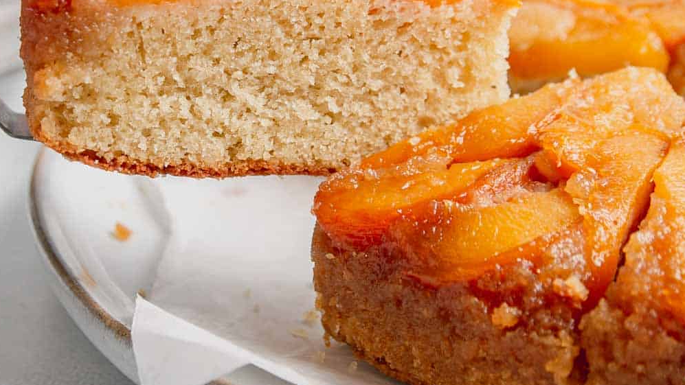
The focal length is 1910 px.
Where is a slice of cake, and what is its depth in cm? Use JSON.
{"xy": [255, 44], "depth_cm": 42.4}
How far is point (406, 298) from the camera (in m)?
0.382
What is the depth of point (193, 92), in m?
0.426
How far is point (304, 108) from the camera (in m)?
0.434
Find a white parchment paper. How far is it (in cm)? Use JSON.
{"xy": [277, 322], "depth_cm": 41.4}
